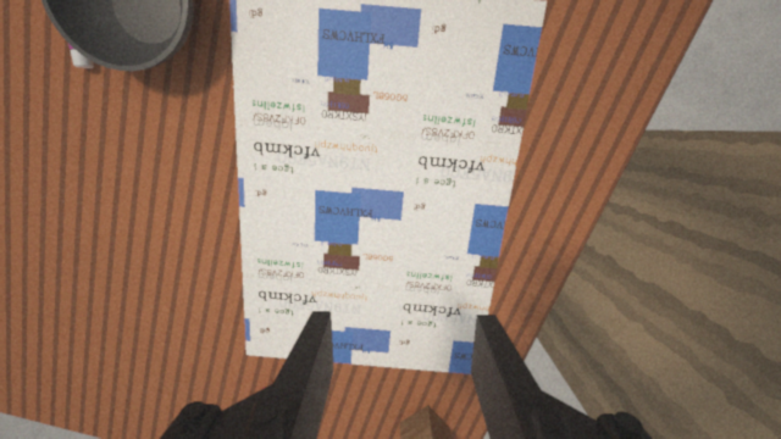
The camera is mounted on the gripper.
the sheet of paper near [377, 168] separation from fingertips: 16 centimeters
end effector to the point at [571, 192] axial: 15 centimeters
jaw alignment to the point at [288, 193]: left: 9 centimeters / up: 2 centimeters
the point at [200, 270] ahead of fingertips along the tool axis: 15 centimeters
